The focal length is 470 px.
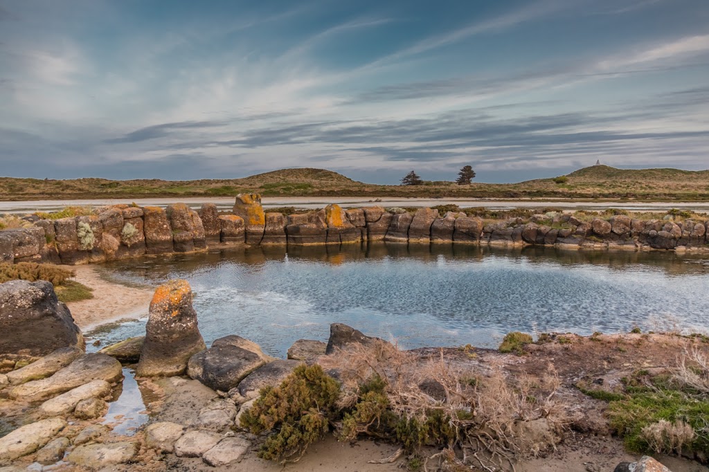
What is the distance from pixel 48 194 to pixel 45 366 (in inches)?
3064

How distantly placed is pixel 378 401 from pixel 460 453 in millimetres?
1417

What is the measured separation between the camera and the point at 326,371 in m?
9.50

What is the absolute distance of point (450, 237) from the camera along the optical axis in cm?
3331

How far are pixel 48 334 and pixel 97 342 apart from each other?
5.69ft

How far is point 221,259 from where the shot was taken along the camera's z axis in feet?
86.7

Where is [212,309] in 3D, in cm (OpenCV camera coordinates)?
(-485, 251, 1605)

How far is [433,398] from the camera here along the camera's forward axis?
7.68 m

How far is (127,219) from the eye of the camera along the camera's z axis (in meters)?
26.6

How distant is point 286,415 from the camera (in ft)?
24.3

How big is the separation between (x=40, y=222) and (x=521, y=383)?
2397cm

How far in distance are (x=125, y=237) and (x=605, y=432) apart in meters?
25.0

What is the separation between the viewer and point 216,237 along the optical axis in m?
30.5

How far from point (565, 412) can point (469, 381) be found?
5.45 feet

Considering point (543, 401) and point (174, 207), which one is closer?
point (543, 401)

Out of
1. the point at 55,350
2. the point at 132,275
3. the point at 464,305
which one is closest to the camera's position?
the point at 55,350

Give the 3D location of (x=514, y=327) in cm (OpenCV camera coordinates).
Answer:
(486, 277, 1435)

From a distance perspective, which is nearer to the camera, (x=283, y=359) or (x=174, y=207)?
(x=283, y=359)

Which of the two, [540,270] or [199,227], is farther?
[199,227]

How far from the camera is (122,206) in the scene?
28594 mm

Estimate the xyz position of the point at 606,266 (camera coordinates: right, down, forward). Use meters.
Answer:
(12.87, 1.57, 24.03)

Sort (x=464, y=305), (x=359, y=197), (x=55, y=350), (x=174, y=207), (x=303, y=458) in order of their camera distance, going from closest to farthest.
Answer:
1. (x=303, y=458)
2. (x=55, y=350)
3. (x=464, y=305)
4. (x=174, y=207)
5. (x=359, y=197)

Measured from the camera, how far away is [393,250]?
2984cm
